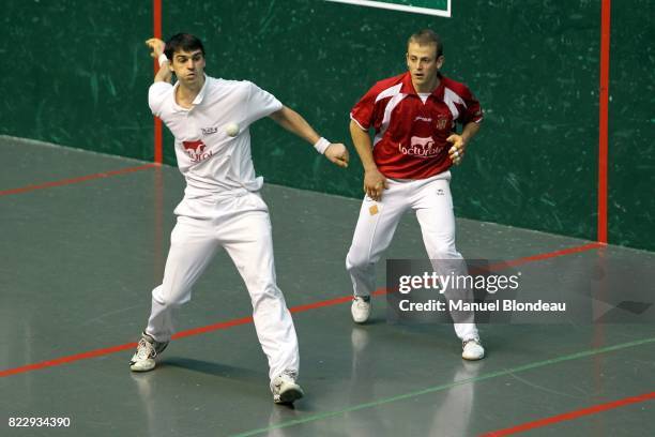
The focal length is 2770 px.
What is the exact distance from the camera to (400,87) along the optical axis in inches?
633

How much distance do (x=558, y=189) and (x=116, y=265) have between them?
3278 mm

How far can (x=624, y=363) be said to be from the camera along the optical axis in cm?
1549

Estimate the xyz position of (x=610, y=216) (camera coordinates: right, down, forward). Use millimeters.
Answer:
(1997, -11, 19556)

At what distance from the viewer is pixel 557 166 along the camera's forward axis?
19876 mm

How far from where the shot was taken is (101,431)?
13845mm

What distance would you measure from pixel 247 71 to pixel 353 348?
699 centimetres

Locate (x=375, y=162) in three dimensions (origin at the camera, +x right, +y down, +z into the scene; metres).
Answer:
(0.28, -0.33, 16.41)

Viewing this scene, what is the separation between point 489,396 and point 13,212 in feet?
25.0

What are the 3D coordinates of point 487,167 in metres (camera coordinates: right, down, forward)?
(1.19, -0.38, 20.57)

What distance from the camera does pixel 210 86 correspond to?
48.2ft

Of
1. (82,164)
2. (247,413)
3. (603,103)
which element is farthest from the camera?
(82,164)

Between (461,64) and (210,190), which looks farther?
(461,64)

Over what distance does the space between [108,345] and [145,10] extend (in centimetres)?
807

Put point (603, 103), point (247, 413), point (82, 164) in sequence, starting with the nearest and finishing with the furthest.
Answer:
1. point (247, 413)
2. point (603, 103)
3. point (82, 164)

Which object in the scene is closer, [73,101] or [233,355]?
[233,355]

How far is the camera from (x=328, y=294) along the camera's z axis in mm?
17954

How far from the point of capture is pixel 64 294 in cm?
1794

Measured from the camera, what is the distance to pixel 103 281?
18.4m

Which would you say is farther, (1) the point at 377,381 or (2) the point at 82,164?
(2) the point at 82,164

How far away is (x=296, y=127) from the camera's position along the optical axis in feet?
48.9

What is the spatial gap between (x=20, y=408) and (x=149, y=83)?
10001 mm

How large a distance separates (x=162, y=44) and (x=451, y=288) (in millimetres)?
2150
